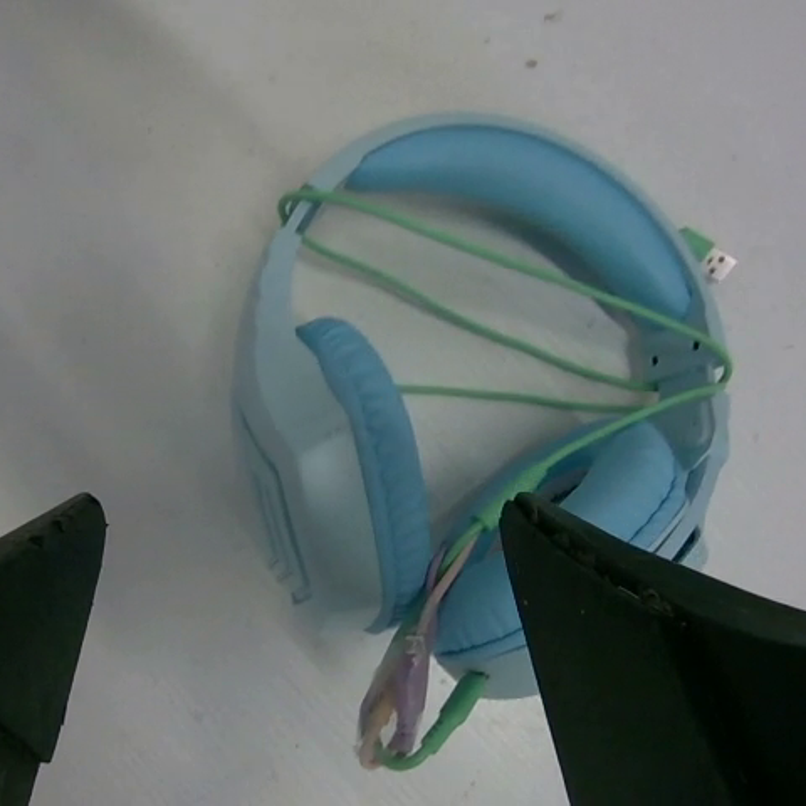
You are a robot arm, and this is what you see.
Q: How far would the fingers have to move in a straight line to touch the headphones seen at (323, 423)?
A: Straight-line range from the fingertips to the headphones seen at (323, 423): 63 millimeters.
